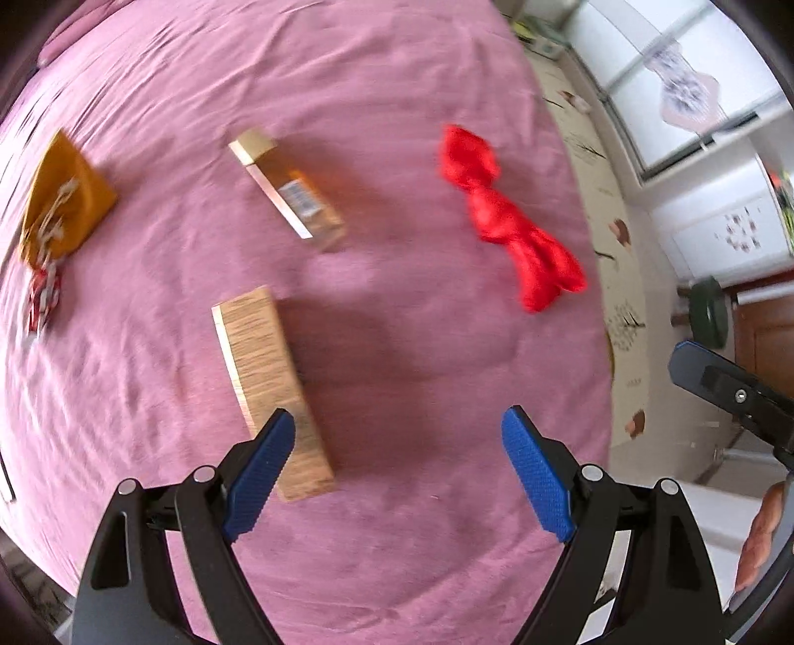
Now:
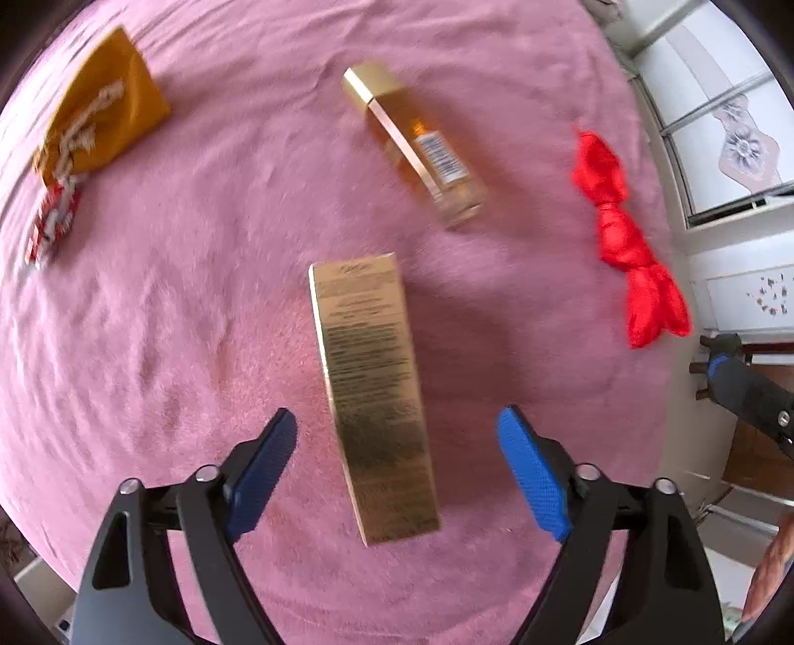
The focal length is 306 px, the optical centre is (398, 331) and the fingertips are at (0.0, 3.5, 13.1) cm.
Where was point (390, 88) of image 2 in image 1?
[265, 149]
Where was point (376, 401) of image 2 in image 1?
[268, 389]
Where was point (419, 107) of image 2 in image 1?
[289, 157]
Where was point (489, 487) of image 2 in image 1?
[399, 457]
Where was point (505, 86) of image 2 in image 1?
[376, 106]
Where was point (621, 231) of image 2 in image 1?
[488, 210]
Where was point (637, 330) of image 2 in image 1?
[525, 296]
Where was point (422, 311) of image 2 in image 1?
[312, 320]
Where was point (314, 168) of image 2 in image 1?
[222, 227]
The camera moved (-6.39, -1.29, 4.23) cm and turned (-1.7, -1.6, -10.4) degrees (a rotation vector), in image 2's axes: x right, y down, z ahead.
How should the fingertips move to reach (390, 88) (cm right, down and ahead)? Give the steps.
In image 1: (265, 149)
Lens distortion: too large to triangulate
Estimated depth ~ 13.9 cm
Right of the camera ~ -0.4 cm
Down from the camera ~ -14.4 cm
Offset = (right, down, depth) - fingertips = (-0.4, -14.4, 13.9) - (0.0, 3.5, 13.1) = (-0.4, -17.9, 0.8) cm
Is that point where the fingertips would close? no
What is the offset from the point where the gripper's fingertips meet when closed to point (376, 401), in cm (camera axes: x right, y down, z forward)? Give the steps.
In image 1: (268, 389)
Lens distortion: too large to triangulate
Estimated depth ~ 11.8 cm
Right of the camera = (x - centre x) * depth / focal length = (376 - 398) * 11.8 / 306 = -0.8 cm
Down from the camera = (y - centre y) * depth / focal length = (401 - 331) * 11.8 / 306 = 2.7 cm
Offset = (right, down, depth) - fingertips = (-0.8, 2.7, 11.8) - (0.0, 3.5, 13.1) = (-0.8, -0.8, -1.3) cm
Is that point where the fingertips would close? maybe
